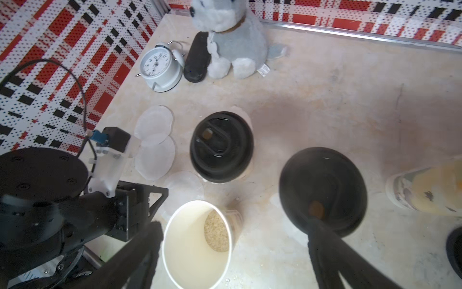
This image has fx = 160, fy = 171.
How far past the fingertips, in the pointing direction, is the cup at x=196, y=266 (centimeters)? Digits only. 6.4
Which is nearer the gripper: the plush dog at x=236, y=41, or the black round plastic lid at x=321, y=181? black round plastic lid
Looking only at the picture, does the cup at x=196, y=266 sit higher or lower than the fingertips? lower
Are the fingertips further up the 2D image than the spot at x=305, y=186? no
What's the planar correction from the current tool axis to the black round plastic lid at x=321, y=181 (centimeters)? right 9.2 / down 2.1
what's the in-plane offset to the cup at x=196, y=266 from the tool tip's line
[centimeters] left 5.1 / down 15.4
